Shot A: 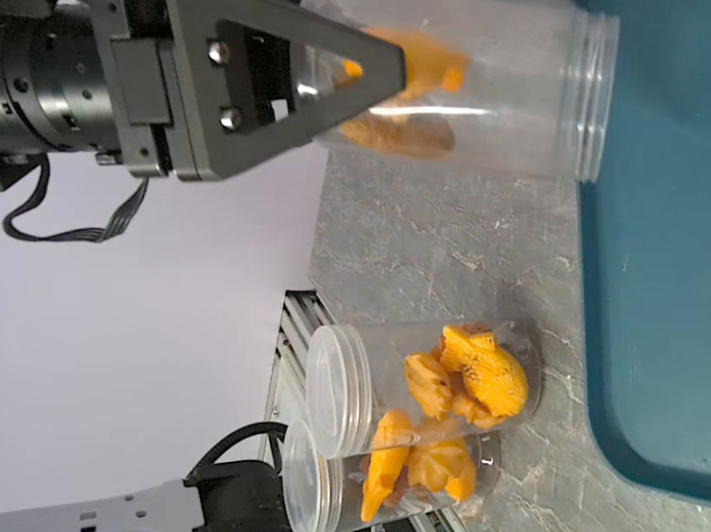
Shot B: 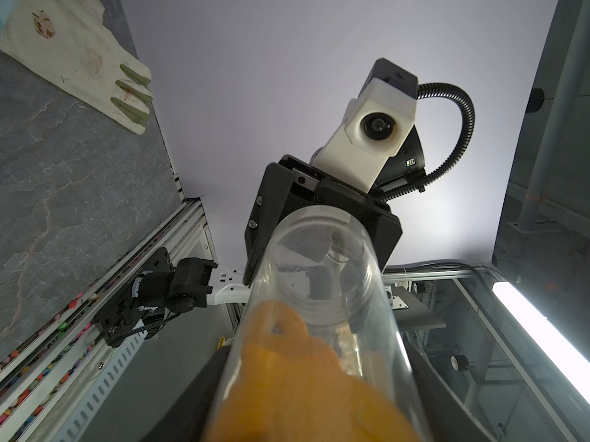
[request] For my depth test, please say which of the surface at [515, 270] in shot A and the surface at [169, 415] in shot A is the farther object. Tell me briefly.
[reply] Looks like the surface at [169, 415] in shot A.
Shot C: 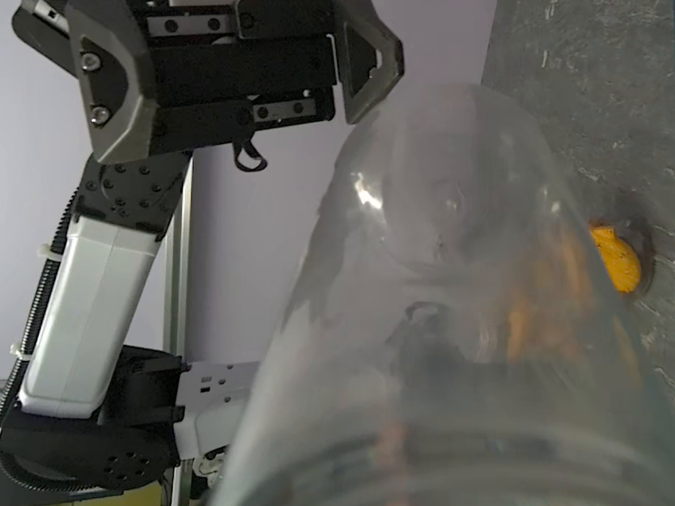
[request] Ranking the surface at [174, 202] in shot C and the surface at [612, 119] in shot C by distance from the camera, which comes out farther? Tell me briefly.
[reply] The surface at [612, 119] in shot C.
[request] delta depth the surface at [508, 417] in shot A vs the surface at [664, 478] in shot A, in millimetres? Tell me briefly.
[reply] The gap is 117mm.
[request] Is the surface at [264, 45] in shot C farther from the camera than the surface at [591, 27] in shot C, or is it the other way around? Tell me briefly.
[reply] The surface at [591, 27] in shot C, by depth.
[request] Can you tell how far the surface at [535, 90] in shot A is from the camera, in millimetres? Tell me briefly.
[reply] 201mm, roughly.
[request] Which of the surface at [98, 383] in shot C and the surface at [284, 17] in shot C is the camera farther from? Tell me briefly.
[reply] The farther one is the surface at [98, 383] in shot C.
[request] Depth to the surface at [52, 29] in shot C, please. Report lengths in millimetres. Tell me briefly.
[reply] It's about 301mm away.
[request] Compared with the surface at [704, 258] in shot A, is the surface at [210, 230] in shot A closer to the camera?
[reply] no
